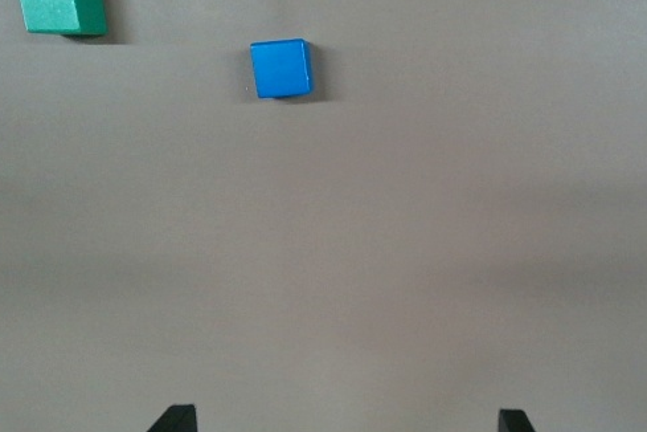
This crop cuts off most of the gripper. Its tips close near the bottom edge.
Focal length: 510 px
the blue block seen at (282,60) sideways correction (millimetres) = left by 81
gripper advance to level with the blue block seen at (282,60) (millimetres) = 324
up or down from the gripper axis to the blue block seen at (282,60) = up
